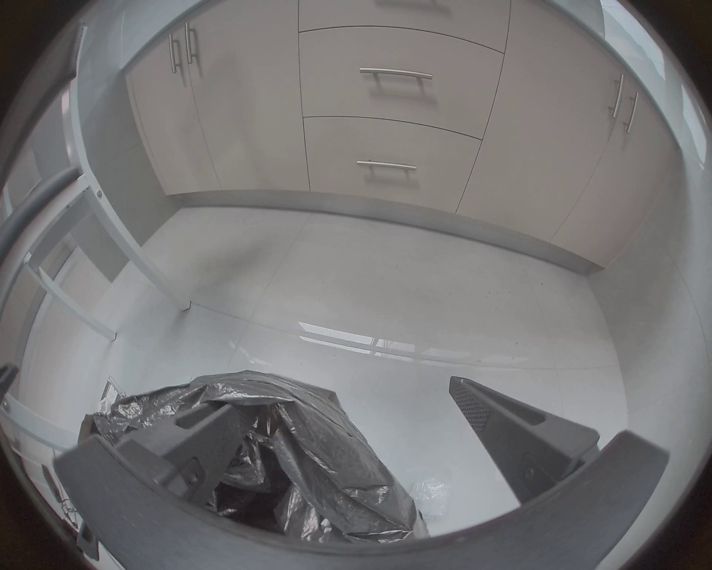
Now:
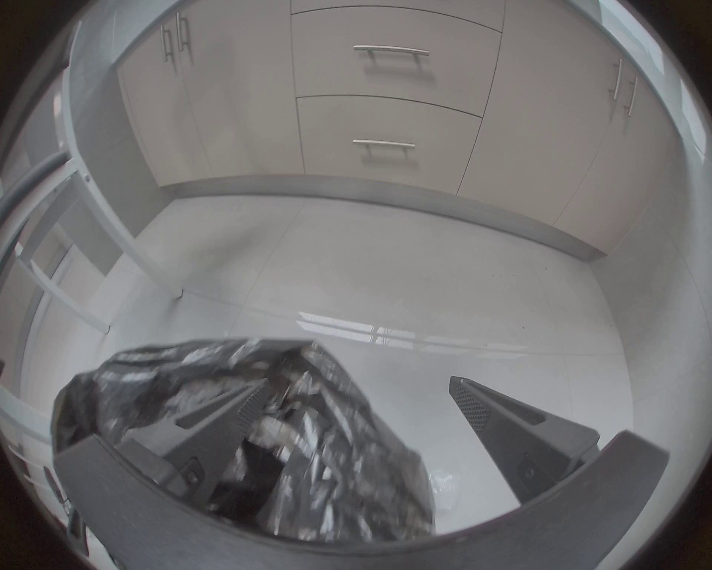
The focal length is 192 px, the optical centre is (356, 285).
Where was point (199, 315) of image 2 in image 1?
[207, 327]
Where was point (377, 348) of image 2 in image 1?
[377, 360]
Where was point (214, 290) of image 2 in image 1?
[222, 302]
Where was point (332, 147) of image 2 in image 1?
[337, 167]
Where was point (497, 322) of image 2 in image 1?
[492, 337]
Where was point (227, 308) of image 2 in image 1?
[234, 320]
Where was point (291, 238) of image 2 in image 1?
[296, 253]
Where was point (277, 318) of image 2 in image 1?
[283, 332]
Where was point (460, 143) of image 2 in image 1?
[459, 164]
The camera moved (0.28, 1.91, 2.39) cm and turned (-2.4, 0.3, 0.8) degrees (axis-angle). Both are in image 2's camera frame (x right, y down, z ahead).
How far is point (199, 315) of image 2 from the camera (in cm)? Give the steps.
Match in image 1: (207, 327)
Lens distortion: too large to triangulate
Depth ≈ 36.8 cm
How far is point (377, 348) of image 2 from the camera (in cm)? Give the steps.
Match in image 1: (377, 360)
Lens distortion: small
With the camera's turn undone = (377, 360) rotated by (2.4, -0.3, -0.8) degrees = (377, 351)
Parallax in y = 351 - 348 = 3 px, too small to triangulate
Depth ≈ 34.8 cm
